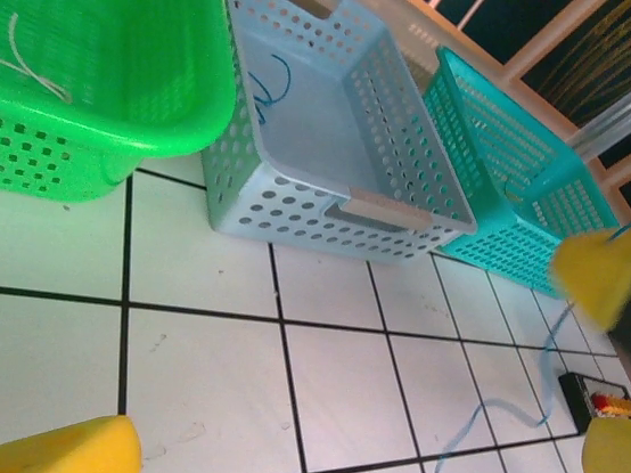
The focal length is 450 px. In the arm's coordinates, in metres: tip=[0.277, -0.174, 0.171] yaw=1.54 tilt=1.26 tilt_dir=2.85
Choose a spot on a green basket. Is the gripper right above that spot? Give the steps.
Green basket: pixel (144, 65)
Going straight down, the gripper lands: below the picture
Offset right in the picture ~ -0.085 m
Offset up in the picture ~ 0.263 m
Picture right, in the arm's axes = (cos(yaw), sin(yaw)) = (cos(1.54), sin(1.54)) = (0.031, 1.000)
Picture up, in the arm's axes = (-sin(yaw), cos(yaw)) = (-1.000, 0.031)
Move = offset right * picture right + offset up * picture up = -0.085 * (0.031, 1.000) + 0.263 * (-1.000, 0.031) = (-0.266, -0.077) m
Goal = tip + move = (0.277, -0.174) + (-0.266, -0.077) = (0.011, -0.251) m
Length of the move = sqrt((-0.266)**2 + (-0.077)**2) = 0.277 m
Lined up (within 0.02 m)? 0.277 >= 0.02, so no
